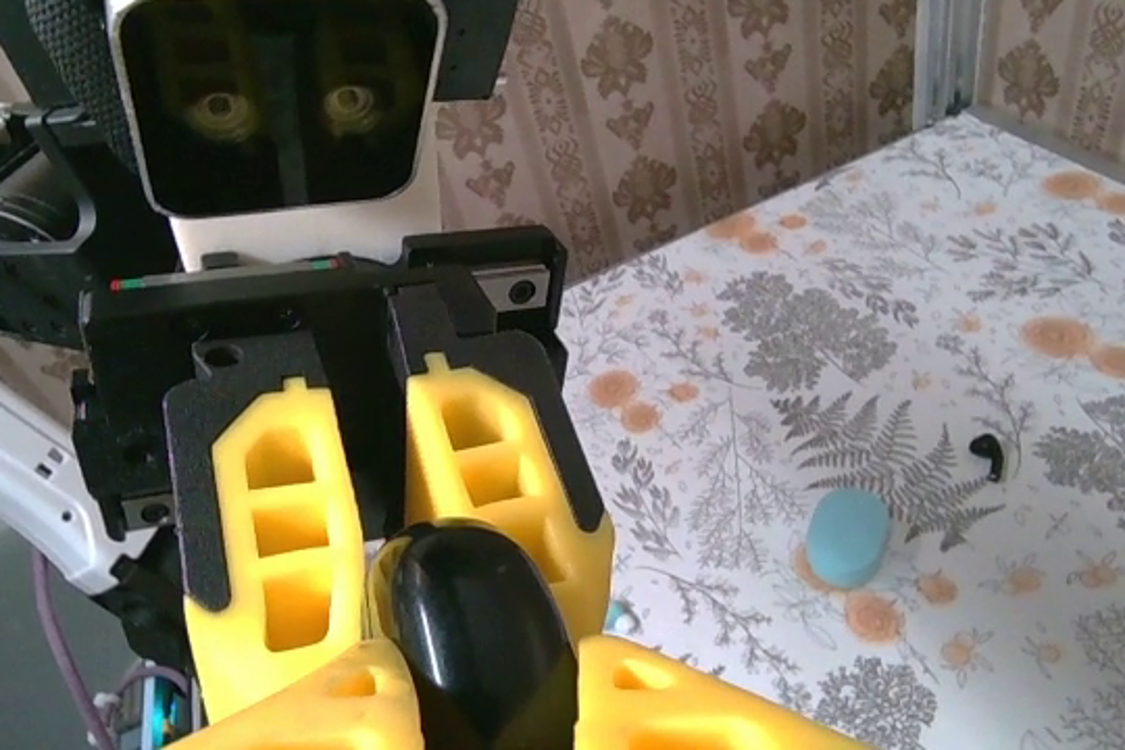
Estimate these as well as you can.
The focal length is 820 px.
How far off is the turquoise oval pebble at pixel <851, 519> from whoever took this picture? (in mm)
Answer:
469 millimeters
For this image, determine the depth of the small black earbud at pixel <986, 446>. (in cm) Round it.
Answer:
50 centimeters
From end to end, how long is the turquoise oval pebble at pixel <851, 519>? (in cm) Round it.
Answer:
6 centimeters
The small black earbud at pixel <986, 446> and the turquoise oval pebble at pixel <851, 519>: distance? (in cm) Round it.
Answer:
11 centimeters
